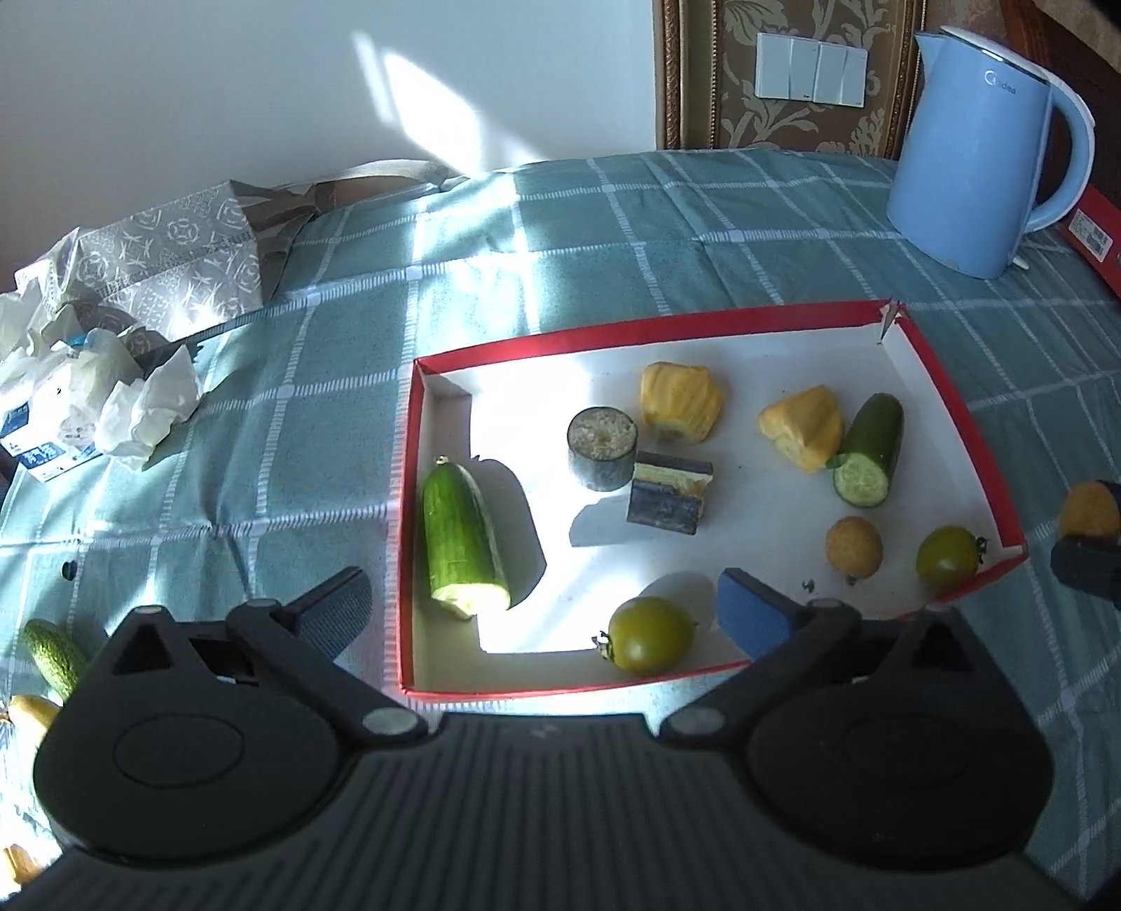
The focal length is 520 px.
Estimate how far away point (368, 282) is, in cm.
39.4
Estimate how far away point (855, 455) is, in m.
0.228
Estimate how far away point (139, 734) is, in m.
0.047
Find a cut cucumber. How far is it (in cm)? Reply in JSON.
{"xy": [464, 567], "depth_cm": 21.4}
